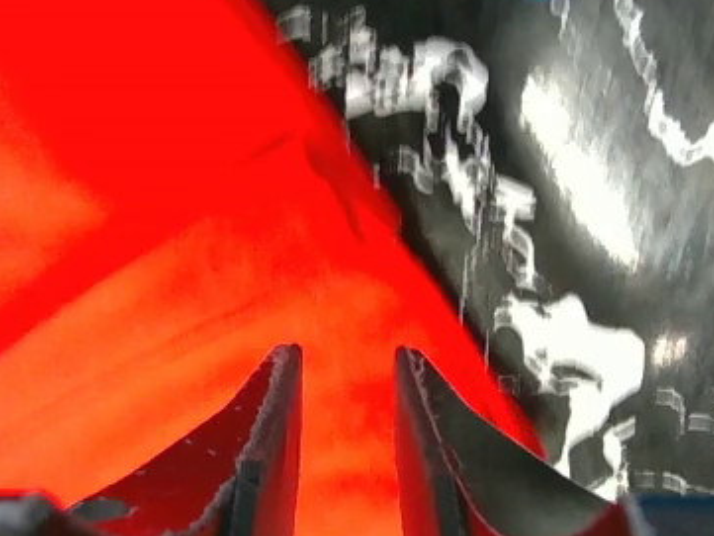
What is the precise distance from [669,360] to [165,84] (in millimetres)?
137

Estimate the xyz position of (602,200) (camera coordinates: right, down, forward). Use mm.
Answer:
(56, -15, 176)

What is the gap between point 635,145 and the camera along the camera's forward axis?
0.557ft

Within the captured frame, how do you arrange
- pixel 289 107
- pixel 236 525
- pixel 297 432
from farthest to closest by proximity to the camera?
pixel 289 107
pixel 297 432
pixel 236 525

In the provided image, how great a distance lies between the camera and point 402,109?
17.2 cm

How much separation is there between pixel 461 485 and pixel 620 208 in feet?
0.364

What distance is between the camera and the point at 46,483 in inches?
8.73

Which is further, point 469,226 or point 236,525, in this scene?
point 469,226

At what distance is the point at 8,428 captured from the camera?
0.214 meters

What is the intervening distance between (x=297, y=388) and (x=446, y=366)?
0.059 metres

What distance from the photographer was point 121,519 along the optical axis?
0.234ft

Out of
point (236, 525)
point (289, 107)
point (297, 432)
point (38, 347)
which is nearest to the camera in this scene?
point (236, 525)

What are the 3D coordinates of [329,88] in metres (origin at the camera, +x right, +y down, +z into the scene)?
(-0.006, -0.040, 0.172)

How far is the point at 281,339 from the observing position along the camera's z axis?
0.197 meters

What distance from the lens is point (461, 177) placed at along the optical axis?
0.177m

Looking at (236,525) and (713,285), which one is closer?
(236,525)

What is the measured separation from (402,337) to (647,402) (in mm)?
65

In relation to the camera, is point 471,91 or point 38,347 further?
point 38,347

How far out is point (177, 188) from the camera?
0.183 m

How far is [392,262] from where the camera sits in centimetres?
18.6

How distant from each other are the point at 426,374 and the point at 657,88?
8.5cm

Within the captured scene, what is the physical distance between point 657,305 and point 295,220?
0.291ft

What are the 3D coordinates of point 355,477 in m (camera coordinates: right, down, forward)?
(-0.001, 0.058, 0.213)
